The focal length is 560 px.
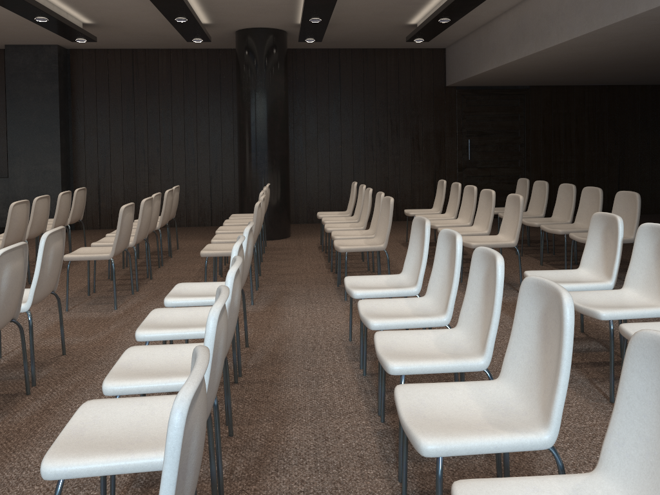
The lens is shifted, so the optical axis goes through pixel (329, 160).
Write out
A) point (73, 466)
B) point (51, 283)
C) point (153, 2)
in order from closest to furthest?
point (73, 466) → point (51, 283) → point (153, 2)

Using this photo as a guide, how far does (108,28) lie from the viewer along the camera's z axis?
8.19 meters

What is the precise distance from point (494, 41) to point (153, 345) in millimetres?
6724

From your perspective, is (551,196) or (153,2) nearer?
(153,2)

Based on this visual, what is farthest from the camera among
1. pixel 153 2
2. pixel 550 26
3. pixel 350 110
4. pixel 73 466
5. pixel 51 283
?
pixel 350 110

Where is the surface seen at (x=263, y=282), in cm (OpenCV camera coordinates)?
(-68, 125, 579)

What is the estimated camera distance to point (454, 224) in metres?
6.45

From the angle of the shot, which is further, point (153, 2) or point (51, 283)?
point (153, 2)

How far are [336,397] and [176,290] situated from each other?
4.14 ft

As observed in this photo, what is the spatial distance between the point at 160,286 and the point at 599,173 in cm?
848

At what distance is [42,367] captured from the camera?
361cm

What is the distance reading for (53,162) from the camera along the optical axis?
943cm

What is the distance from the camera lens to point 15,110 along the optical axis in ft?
30.7

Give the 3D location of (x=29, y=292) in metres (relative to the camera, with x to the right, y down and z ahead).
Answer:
(-1.78, 0.78, 3.35)

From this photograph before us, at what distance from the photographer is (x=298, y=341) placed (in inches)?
158

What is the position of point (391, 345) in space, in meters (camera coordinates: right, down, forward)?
(0.28, 0.85, 2.60)

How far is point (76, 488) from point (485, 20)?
7.45 m

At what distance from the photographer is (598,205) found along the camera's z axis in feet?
19.7

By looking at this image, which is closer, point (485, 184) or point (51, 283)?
point (51, 283)

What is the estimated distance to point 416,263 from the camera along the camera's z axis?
12.6 feet

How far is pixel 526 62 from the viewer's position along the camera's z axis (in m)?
7.48

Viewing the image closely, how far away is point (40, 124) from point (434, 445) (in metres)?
9.35

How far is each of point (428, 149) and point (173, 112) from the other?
462cm
